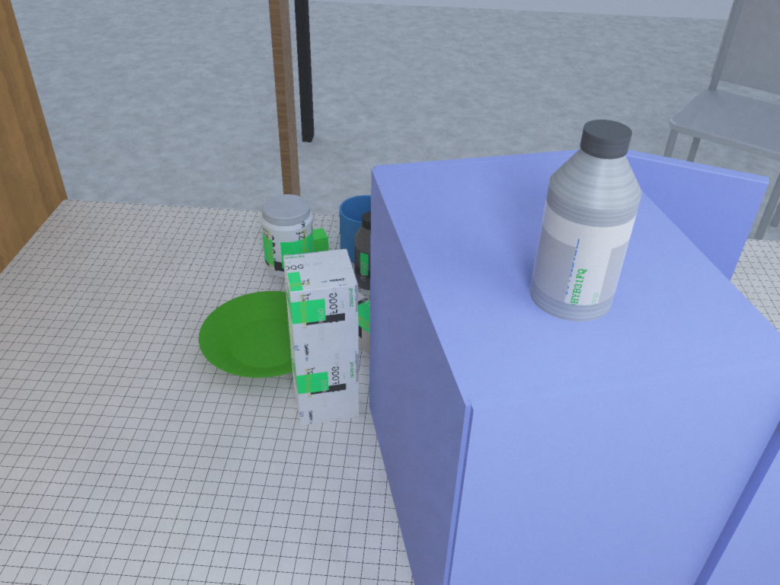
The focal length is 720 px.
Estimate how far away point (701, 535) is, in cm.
59.7
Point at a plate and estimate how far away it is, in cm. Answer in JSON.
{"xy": [249, 336], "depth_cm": 97.7}
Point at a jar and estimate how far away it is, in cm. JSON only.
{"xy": [286, 230], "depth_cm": 103.0}
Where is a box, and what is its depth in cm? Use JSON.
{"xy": [323, 334], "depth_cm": 77.8}
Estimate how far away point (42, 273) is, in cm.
108.4
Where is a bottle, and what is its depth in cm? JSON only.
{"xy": [586, 225], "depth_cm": 46.2}
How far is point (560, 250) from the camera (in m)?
0.48
